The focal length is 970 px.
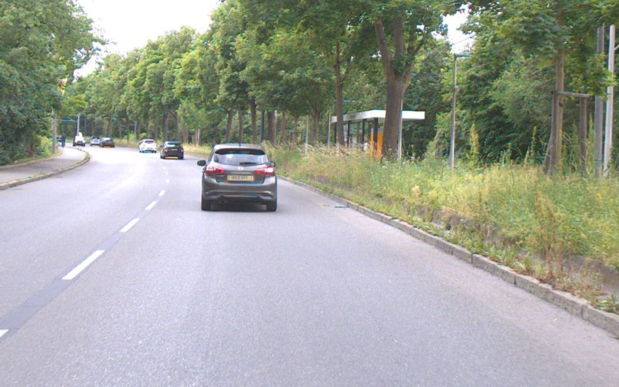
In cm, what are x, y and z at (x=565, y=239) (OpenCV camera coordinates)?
(286, 49, 1091)

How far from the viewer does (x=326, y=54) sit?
37446mm

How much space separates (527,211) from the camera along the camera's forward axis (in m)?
12.5

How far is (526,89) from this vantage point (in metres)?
59.3

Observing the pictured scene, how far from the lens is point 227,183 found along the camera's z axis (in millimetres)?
21541

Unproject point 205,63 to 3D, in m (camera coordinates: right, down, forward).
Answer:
(-8.26, -9.88, 76.45)

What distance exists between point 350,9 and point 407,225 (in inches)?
501

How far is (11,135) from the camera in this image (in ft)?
156

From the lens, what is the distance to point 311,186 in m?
34.2

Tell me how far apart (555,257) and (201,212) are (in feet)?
40.1

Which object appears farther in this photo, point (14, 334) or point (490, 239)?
point (490, 239)

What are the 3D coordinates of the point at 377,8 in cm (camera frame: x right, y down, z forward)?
(183, -480, 2608)

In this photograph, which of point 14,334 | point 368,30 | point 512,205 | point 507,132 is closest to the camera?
point 14,334

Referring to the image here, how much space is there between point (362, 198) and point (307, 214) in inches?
115

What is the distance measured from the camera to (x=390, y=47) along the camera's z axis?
115ft

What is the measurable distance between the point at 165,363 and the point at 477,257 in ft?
22.8

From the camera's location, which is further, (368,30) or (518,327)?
(368,30)

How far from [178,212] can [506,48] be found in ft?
33.0

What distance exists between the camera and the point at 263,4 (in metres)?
26.8

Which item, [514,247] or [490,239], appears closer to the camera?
[514,247]

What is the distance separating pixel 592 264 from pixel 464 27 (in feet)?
15.3

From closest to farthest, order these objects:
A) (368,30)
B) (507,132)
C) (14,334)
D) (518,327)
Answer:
(14,334) < (518,327) < (368,30) < (507,132)

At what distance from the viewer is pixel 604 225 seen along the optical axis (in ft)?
34.6
